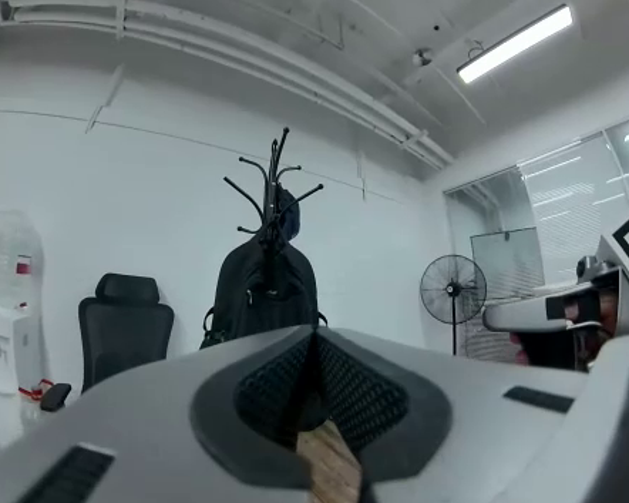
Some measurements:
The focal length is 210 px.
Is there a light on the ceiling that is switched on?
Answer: Yes, it is on.
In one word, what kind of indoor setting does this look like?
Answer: Office
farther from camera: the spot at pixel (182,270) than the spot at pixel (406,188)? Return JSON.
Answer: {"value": false}
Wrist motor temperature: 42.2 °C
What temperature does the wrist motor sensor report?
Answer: The wrist motor temperature is 42.2 °C.
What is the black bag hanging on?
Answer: The black coat rack
